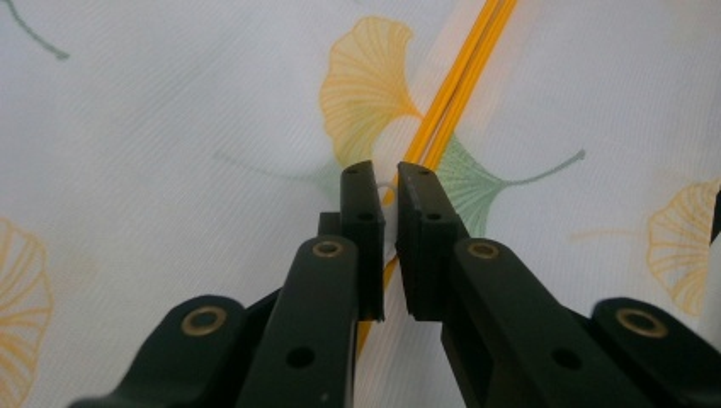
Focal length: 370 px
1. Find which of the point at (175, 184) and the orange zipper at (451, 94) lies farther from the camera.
the orange zipper at (451, 94)
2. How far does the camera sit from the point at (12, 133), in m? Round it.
0.10 metres
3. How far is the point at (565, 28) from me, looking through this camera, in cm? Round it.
14 centimetres
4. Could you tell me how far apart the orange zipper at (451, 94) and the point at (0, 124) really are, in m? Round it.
0.14 metres
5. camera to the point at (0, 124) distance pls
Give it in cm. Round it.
10 centimetres
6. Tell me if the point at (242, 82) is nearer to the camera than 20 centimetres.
yes
